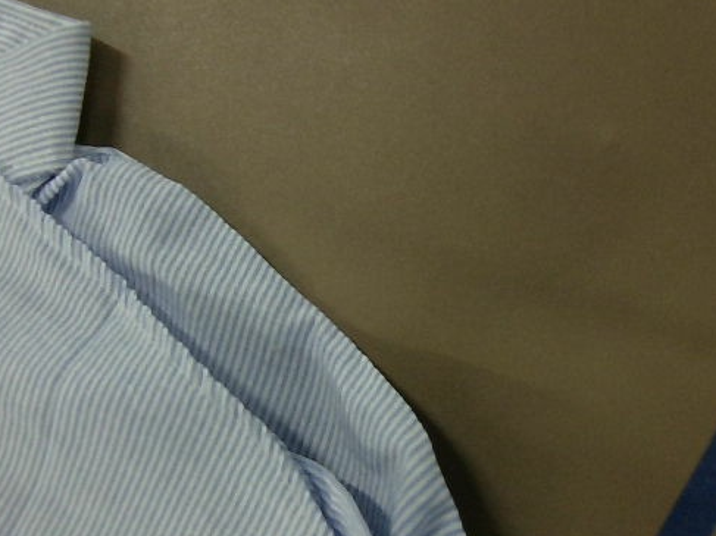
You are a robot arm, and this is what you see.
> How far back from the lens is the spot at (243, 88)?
The spot at (243, 88) sits about 20.7 cm away.
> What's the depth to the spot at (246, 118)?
About 20.6 cm from the camera.
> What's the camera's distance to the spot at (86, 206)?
It's 20.4 cm away.
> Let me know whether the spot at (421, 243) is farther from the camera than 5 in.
Yes.
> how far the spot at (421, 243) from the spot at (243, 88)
I get 7.3 cm.
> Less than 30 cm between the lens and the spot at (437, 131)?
Yes.
